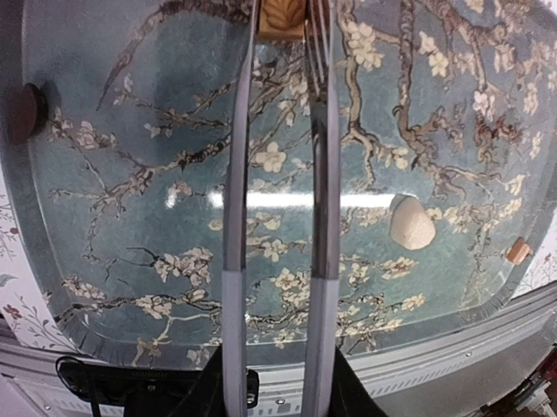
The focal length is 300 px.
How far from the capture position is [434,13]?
12.9 centimetres

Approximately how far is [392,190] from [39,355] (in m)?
0.34

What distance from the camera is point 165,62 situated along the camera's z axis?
123 millimetres

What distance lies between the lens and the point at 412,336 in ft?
0.79

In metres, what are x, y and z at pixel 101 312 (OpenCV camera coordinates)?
(-0.128, 0.079, 0.182)

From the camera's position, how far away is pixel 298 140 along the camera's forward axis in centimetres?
15.0

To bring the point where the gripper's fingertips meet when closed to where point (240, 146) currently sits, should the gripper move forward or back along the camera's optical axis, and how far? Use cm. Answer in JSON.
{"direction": "back", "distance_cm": 2.6}

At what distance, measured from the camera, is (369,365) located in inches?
10.94

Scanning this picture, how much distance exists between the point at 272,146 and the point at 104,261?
0.414 ft

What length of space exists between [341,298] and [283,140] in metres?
0.13

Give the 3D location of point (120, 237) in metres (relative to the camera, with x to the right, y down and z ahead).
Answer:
(-0.092, 0.020, 0.158)

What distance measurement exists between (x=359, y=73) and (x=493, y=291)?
293mm

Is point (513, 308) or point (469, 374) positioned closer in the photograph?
point (513, 308)

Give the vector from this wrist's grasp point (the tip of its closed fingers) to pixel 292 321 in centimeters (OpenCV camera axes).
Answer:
(1.2, 3.8, 11.9)

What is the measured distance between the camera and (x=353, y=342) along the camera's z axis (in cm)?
23.3

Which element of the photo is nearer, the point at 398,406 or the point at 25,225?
the point at 25,225

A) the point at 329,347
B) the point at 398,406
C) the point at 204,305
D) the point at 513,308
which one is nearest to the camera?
the point at 329,347

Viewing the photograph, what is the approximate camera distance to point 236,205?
64 mm

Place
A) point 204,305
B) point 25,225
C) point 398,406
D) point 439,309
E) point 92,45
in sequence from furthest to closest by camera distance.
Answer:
1. point 398,406
2. point 439,309
3. point 204,305
4. point 25,225
5. point 92,45

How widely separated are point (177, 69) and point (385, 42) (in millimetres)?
107

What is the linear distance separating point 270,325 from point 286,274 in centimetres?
5.2

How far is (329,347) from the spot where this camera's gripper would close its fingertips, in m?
0.04

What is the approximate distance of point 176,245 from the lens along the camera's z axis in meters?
0.17

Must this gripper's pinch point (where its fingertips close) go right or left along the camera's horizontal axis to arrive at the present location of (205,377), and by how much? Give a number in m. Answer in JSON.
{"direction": "left", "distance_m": 0.019}

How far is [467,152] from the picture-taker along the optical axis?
0.565 feet

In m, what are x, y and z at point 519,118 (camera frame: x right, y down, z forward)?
(0.187, -0.066, 0.169)

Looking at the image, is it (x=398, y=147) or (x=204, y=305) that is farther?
(x=204, y=305)
